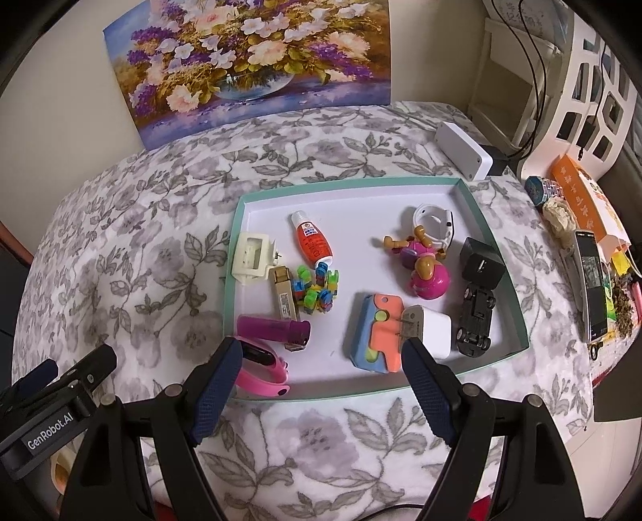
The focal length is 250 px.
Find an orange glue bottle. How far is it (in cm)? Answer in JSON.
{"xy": [312, 243], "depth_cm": 24.8}
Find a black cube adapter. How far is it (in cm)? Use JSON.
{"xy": [482, 267], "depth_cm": 20.1}
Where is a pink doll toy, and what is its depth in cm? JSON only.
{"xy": [425, 273], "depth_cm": 20.5}
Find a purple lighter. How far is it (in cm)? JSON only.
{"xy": [273, 329], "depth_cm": 20.3}
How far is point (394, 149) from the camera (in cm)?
34.4
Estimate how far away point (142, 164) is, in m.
0.418
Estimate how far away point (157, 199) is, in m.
0.345
